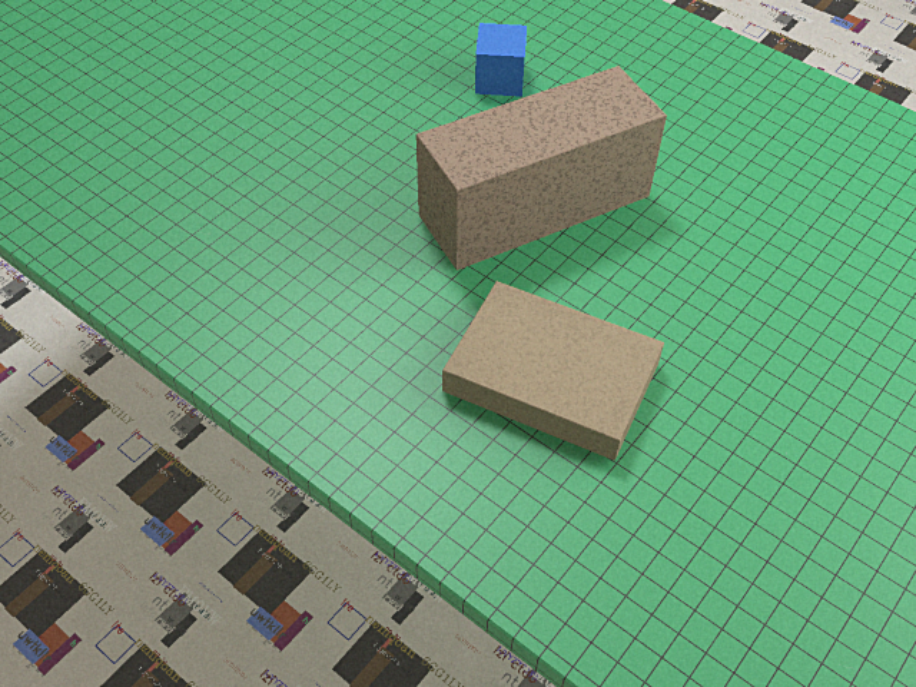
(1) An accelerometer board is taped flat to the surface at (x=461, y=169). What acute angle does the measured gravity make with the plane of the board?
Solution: roughly 90°
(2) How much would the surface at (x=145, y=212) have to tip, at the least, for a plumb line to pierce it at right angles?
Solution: roughly 0°
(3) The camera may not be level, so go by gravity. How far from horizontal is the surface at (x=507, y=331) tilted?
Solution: roughly 0°
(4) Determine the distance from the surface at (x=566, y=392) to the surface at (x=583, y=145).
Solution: roughly 261 mm
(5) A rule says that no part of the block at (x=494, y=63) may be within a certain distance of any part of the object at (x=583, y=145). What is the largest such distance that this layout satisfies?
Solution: roughly 125 mm
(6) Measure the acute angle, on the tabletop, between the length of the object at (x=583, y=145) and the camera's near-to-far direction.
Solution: roughly 62°
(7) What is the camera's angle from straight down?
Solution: roughly 37°
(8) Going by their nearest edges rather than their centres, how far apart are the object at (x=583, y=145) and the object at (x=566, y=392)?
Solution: roughly 57 mm
